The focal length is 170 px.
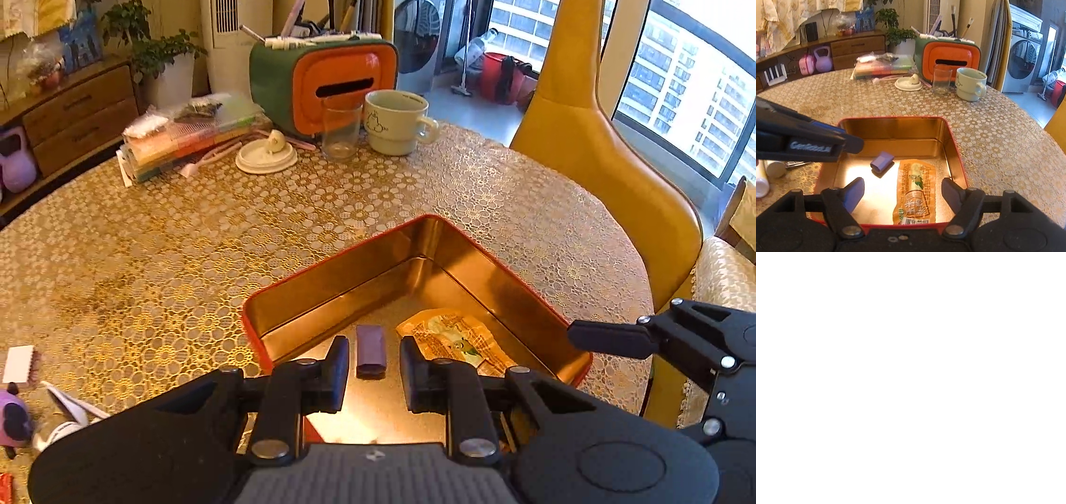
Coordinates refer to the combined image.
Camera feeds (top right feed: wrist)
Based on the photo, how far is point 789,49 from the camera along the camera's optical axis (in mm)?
1321

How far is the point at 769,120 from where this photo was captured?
0.067 meters

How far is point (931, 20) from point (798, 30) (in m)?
1.365

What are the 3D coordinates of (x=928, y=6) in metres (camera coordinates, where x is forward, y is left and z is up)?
(1.372, -0.183, 1.152)

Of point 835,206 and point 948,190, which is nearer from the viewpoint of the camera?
point 835,206

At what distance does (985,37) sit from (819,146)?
161.3cm

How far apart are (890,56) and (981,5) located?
4.171ft

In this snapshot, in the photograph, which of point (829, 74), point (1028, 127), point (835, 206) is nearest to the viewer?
point (835, 206)

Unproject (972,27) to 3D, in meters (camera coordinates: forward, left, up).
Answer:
(1.392, -0.583, 0.949)

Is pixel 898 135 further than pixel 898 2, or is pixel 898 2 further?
pixel 898 2

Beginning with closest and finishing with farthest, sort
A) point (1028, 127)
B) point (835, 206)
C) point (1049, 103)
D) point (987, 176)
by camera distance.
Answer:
1. point (835, 206)
2. point (987, 176)
3. point (1028, 127)
4. point (1049, 103)

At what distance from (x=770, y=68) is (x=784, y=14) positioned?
0.609 m

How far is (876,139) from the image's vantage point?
12.42 inches

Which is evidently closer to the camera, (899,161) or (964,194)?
(964,194)

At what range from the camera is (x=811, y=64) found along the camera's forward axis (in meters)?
1.424

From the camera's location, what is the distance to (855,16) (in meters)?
1.445

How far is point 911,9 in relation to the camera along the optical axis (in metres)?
1.487

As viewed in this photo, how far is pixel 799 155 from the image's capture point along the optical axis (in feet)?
0.279

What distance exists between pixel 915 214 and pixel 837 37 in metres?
1.738

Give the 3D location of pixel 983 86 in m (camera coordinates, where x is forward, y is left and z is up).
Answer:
(0.405, -0.182, 0.101)

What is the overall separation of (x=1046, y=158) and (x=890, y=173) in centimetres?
34.8

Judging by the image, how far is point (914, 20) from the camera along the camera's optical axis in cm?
157.2

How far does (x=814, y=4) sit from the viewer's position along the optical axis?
1.193 metres
